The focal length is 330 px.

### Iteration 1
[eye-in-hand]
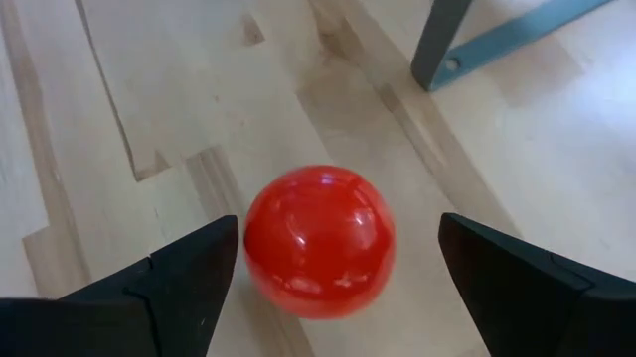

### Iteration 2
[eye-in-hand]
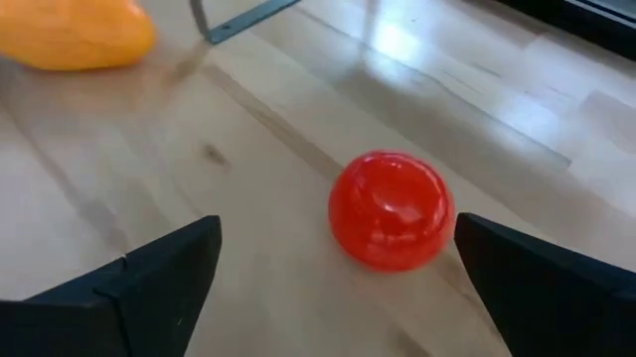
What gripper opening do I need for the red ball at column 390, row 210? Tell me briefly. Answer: That'd be about 5.3 centimetres.
